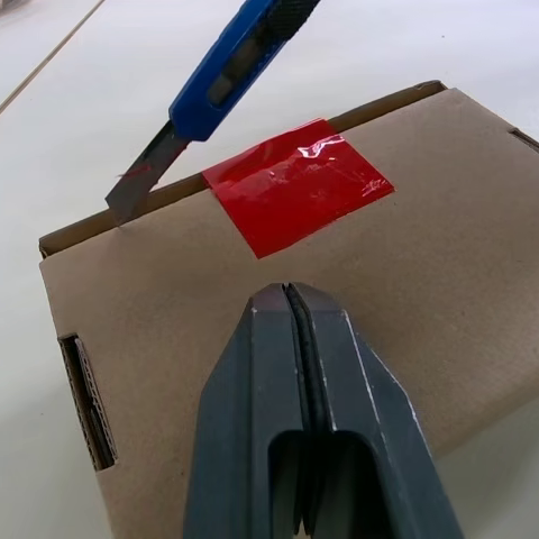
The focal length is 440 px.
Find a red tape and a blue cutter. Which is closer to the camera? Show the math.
Red tape: pixel (297, 184), depth ≈ 12.7 cm
Blue cutter: pixel (234, 62), depth ≈ 10.5 cm
Compare the depths: 10.5 < 12.7
Closer: blue cutter
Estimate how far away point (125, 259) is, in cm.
12.0
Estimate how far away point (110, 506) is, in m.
0.081
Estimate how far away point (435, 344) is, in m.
0.099
